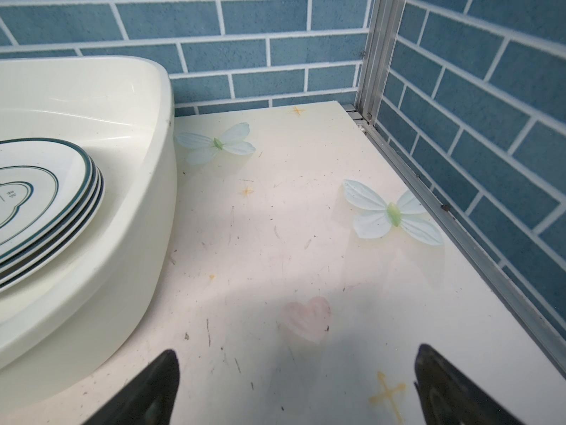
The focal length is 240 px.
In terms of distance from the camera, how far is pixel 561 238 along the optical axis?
202mm

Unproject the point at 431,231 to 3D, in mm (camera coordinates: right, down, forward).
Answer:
(151, 18, 237)

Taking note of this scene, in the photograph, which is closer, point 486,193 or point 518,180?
point 518,180

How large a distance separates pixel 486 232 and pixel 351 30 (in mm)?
334

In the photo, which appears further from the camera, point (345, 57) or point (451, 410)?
point (345, 57)

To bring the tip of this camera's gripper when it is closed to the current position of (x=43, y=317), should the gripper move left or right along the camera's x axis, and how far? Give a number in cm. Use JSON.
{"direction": "left", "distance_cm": 9.1}

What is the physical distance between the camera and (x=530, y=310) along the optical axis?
223 mm

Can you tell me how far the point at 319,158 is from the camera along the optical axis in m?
0.314

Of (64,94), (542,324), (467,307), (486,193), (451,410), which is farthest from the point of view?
(64,94)

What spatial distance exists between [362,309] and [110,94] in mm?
357

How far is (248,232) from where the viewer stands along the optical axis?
0.761 feet

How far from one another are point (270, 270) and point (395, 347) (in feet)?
0.354

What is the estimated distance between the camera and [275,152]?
32.1cm

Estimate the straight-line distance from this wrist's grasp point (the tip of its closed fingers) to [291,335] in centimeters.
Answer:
8.3

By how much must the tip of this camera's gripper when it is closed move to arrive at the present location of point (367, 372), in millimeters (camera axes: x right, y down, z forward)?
(54, 47, 63)

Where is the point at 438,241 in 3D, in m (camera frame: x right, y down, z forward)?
(0.153, 0.026, 0.230)

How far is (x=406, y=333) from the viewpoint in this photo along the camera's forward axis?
0.569 ft

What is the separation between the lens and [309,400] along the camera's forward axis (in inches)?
5.78

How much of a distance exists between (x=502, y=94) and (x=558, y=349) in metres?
0.221

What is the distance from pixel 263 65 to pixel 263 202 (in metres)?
0.240

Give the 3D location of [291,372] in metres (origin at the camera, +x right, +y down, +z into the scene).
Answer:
(0.006, 0.099, 0.157)

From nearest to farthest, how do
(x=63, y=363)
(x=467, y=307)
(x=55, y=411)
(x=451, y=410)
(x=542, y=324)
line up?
1. (x=451, y=410)
2. (x=63, y=363)
3. (x=55, y=411)
4. (x=467, y=307)
5. (x=542, y=324)

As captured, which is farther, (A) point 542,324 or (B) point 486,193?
(B) point 486,193

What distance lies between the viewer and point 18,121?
0.996 feet

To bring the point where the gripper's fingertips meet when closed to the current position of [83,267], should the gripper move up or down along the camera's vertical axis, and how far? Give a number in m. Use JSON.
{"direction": "up", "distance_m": 0.031}

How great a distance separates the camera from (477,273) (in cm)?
20.7

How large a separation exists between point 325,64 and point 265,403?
43.5 centimetres
